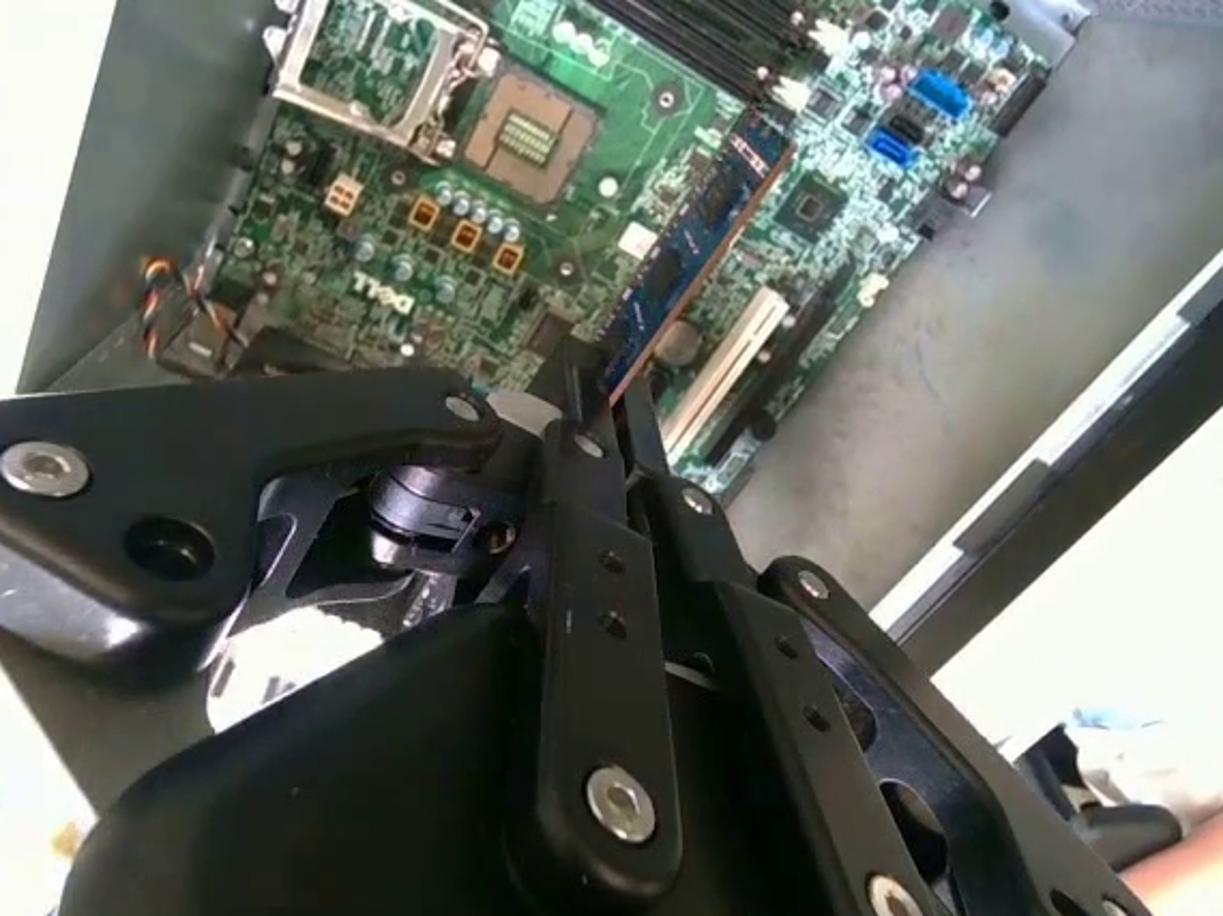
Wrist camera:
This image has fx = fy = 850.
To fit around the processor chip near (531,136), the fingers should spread 3.9 cm.
